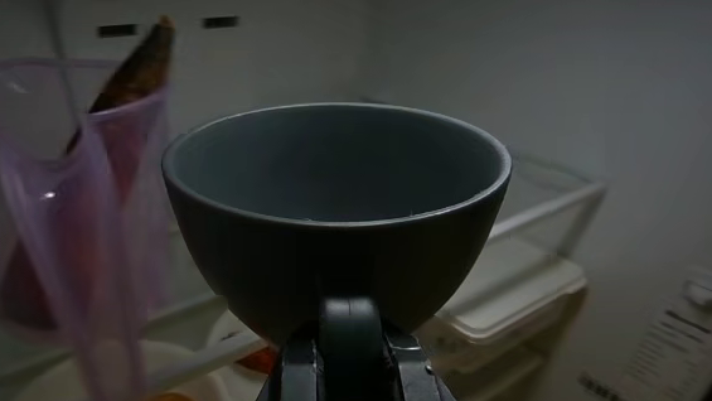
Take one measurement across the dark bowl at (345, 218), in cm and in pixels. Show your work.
Physical size ~ 8.2 cm
Edge pixels: (183, 234), (500, 204)
Size in pixels = sqrt((500 - 183)**2 + (234 - 204)**2) = 318 px
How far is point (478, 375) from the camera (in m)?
0.48
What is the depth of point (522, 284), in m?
0.43
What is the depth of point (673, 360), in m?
0.41
